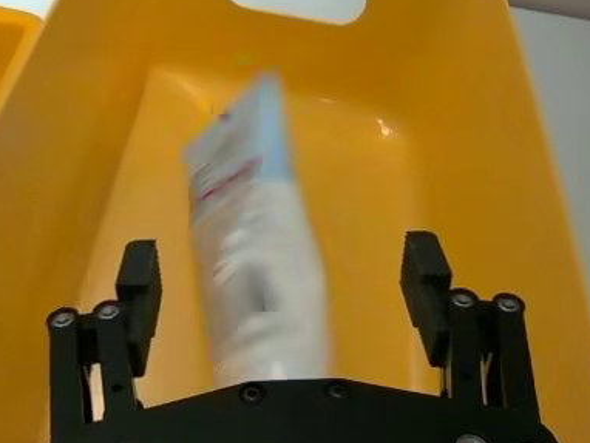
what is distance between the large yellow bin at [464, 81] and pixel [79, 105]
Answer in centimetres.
My estimate is 19.3 centimetres.
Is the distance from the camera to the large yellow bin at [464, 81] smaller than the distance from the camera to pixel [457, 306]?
No
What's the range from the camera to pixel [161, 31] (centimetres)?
Close to 33.4 centimetres.
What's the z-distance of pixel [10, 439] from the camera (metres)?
Roughly 0.224 metres from the viewpoint.
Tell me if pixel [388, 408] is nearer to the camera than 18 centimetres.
Yes
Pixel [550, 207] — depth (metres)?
About 0.229 metres from the camera.
